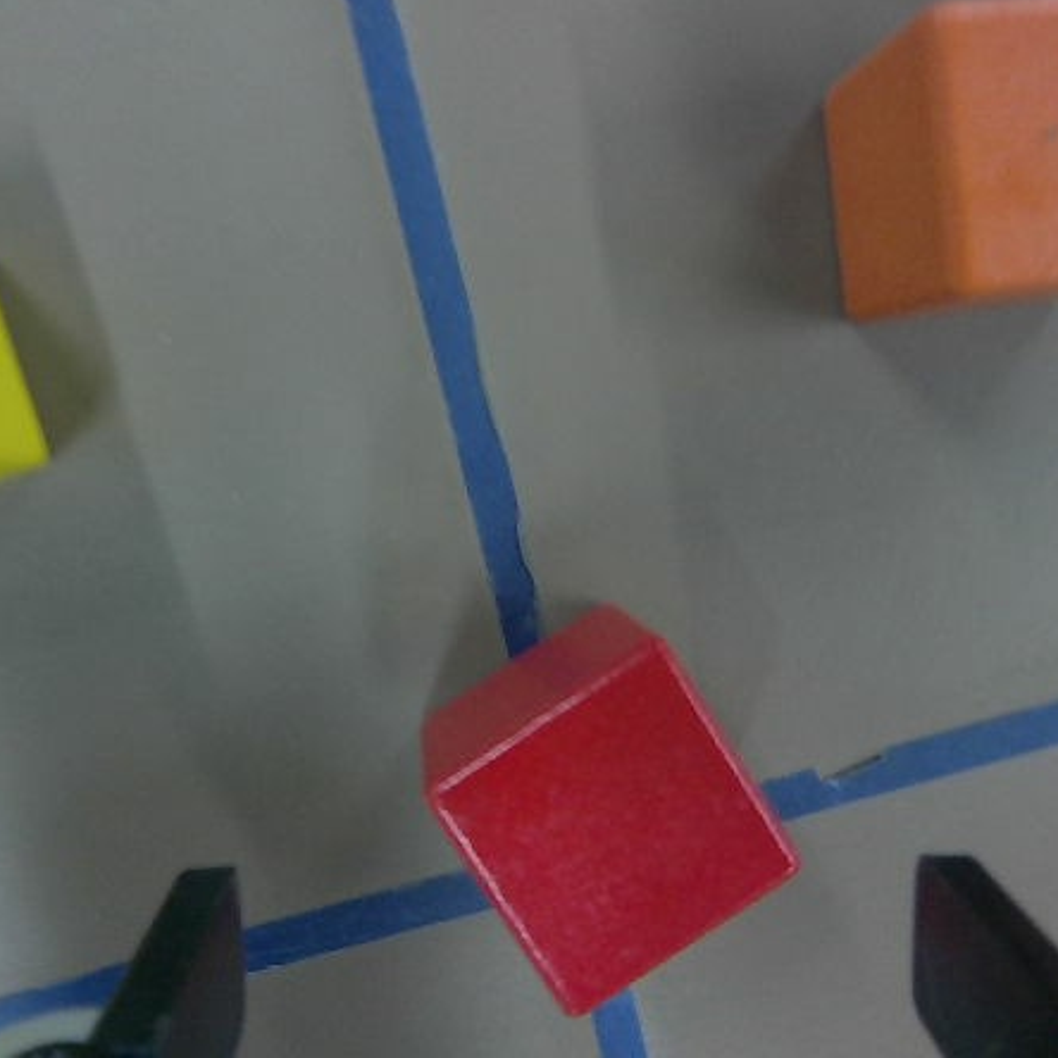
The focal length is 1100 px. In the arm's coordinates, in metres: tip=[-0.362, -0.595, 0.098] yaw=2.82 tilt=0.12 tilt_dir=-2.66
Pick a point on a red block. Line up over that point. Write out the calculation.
Red block: pixel (611, 825)
Where the gripper would land: (529, 790)
Gap right in the image ≈ 0.016 m
Gap up in the image ≈ -0.007 m
Image right, in the arm's axes = (cos(yaw), sin(yaw)) = (cos(2.82), sin(2.82)) = (-0.949, 0.316)
Image up, in the arm's axes = (-sin(yaw), cos(yaw)) = (-0.316, -0.949)
Move = gap right × image right + gap up × image up = 0.016 × (-0.949, 0.316) + (-0.007) × (-0.316, -0.949) = (-0.013, 0.012) m
Goal = tip + move = (-0.362, -0.595) + (-0.013, 0.012) = (-0.375, -0.583) m
Distance to move = √((-0.013)² + 0.012²) = 0.018 m
Lined up before the move (within 0.02 m)? 0.018 < 0.02, so yes
